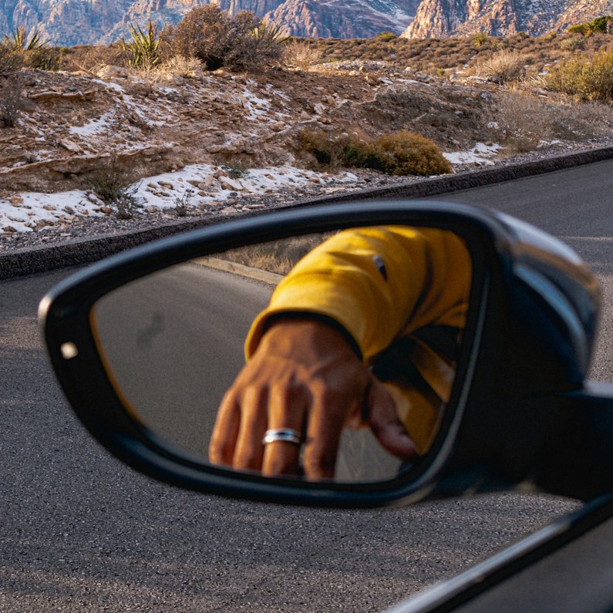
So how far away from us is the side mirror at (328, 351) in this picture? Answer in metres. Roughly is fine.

0.57 m

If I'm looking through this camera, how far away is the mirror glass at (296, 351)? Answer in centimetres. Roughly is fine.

57 cm

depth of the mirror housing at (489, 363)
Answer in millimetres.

564 mm

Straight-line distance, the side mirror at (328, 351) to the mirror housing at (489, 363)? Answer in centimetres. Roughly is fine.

6 cm

